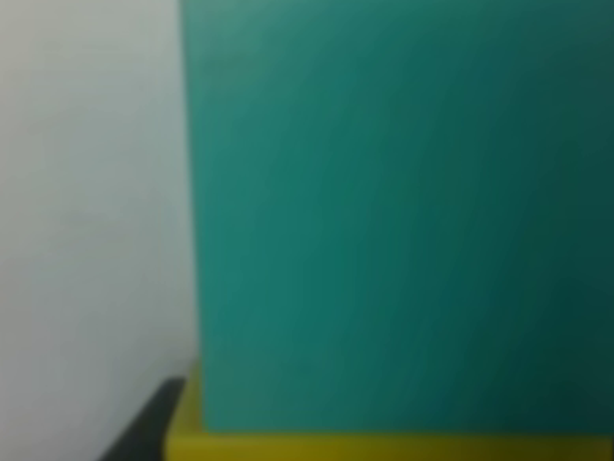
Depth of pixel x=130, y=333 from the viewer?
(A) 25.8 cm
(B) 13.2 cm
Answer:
B
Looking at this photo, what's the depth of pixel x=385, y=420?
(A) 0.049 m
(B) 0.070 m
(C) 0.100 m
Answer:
C
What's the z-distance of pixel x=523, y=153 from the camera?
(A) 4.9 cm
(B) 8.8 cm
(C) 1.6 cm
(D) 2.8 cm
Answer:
B
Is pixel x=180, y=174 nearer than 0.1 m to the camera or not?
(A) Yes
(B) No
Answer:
B
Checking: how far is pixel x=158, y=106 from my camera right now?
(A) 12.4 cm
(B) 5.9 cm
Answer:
A
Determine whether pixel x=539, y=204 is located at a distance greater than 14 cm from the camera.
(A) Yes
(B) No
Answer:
B
